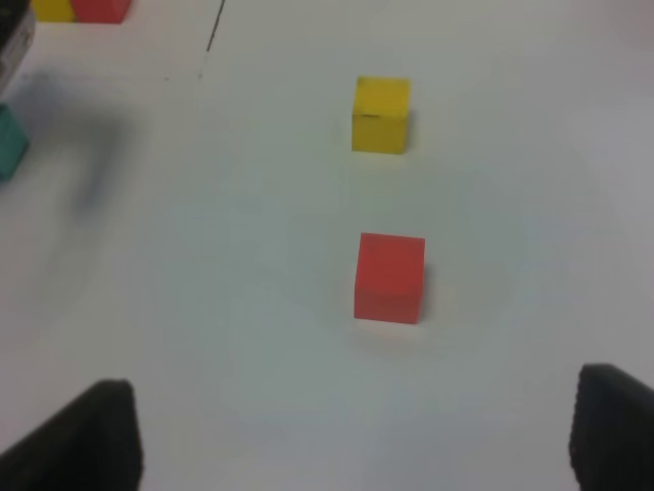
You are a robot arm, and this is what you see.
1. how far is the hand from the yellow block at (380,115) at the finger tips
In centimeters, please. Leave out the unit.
35.5
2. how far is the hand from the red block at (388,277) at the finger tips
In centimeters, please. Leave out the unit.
25.3
